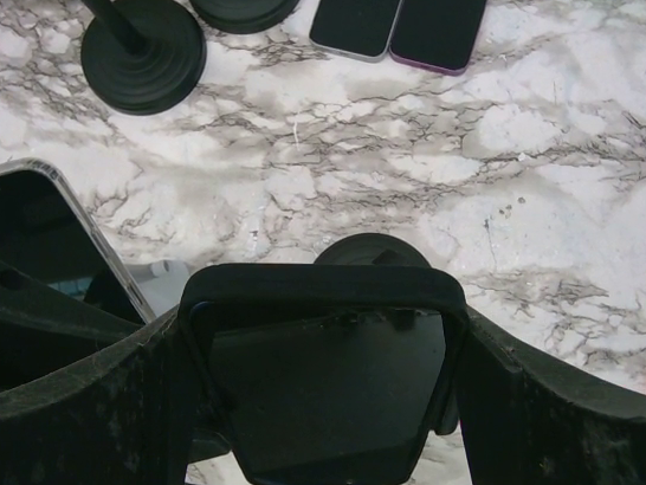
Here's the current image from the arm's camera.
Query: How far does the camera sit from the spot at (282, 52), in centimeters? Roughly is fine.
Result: Its depth is about 42 centimeters.
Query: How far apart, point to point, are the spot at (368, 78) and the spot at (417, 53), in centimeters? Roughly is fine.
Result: Around 5 centimeters, point to point.
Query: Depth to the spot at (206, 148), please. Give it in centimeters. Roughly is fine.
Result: Close to 41 centimeters.
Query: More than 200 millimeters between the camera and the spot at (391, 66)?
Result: yes
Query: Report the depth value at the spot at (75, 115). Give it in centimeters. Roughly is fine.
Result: 43 centimeters.
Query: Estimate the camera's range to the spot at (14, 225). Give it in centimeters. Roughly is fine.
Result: Approximately 26 centimeters.
